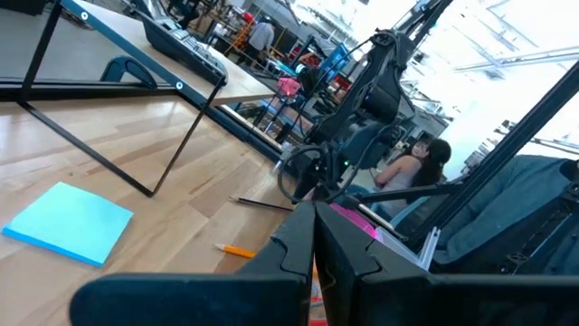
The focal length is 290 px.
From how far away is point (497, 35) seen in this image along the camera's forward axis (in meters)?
3.674

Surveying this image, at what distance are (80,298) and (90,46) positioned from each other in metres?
3.990

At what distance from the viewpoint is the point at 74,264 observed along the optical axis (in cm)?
24.5

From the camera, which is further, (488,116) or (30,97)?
(488,116)

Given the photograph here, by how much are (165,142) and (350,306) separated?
1.672 ft

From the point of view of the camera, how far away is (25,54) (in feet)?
7.600

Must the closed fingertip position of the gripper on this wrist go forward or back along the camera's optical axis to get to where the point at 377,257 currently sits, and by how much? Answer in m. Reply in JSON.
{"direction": "back", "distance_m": 0.044}

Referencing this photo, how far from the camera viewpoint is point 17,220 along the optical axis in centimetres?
24.1

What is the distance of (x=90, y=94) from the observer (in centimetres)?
47.1

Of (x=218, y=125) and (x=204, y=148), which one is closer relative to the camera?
(x=204, y=148)

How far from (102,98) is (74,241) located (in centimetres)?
33.4

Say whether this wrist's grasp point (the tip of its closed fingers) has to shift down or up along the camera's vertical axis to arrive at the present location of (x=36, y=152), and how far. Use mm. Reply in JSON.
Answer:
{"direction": "up", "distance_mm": 34}

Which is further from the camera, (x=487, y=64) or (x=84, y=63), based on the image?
(x=487, y=64)

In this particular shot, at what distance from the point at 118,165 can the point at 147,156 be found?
0.205 feet

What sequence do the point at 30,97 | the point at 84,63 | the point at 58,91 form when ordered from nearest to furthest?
1. the point at 30,97
2. the point at 58,91
3. the point at 84,63

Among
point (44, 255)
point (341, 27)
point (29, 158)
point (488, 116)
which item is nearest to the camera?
point (44, 255)

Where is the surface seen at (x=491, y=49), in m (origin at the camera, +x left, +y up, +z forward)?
(-2.612, 1.518, 3.783)

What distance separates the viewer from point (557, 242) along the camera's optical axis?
710mm

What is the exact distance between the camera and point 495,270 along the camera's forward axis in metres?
0.781

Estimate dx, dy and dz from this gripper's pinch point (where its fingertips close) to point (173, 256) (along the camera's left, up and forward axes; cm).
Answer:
(13.9, -8.0, 20.8)

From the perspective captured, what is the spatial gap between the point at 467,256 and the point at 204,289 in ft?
3.108

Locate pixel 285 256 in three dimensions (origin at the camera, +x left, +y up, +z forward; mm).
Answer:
(1, -20, 65)

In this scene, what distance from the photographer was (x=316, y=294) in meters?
0.402

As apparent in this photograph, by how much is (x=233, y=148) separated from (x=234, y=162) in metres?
0.067

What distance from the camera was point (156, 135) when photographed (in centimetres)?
51.2

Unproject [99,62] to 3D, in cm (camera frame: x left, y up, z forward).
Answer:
(193.0, 103.5, 292.3)

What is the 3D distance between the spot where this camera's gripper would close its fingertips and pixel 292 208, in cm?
50.4
